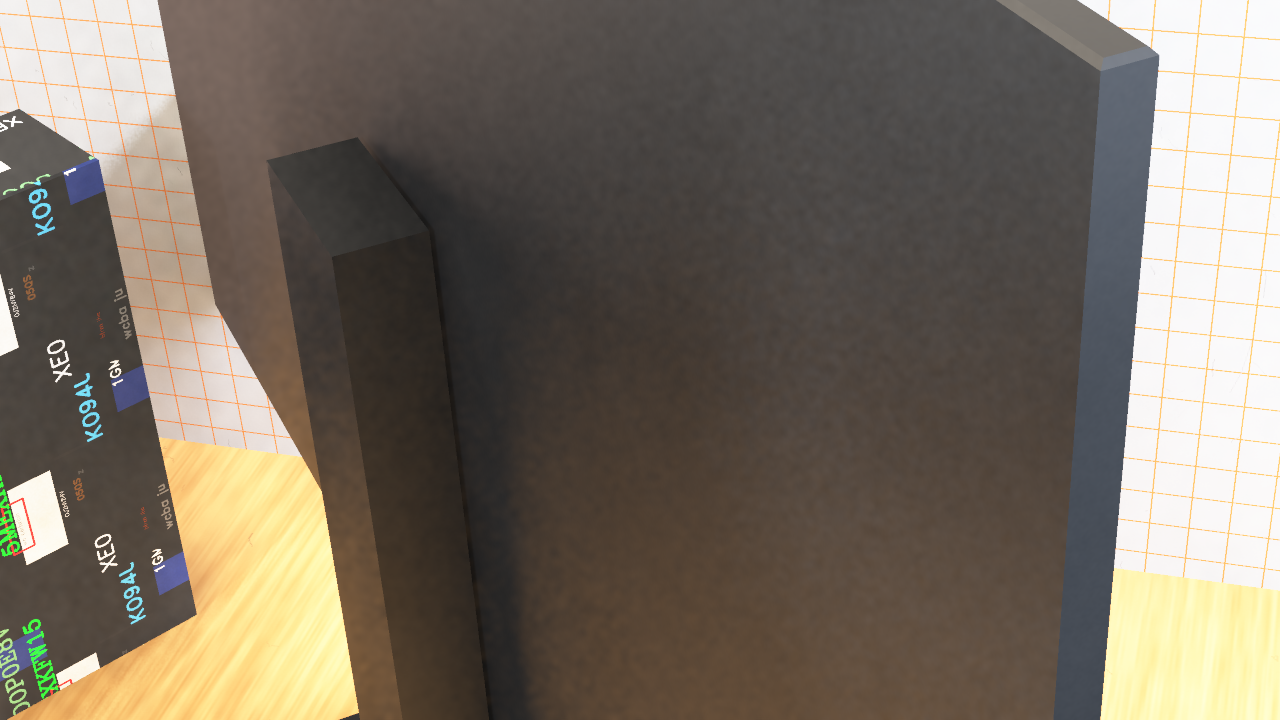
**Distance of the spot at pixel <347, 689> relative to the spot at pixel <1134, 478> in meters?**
0.304 meters

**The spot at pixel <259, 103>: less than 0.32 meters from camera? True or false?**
false

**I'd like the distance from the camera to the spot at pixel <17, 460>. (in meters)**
0.769 meters

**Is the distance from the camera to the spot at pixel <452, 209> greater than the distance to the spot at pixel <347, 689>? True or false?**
false

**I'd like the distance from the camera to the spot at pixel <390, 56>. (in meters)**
0.533 meters

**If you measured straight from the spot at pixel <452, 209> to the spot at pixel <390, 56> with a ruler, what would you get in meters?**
0.043 meters

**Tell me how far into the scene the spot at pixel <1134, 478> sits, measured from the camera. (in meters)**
0.825 meters

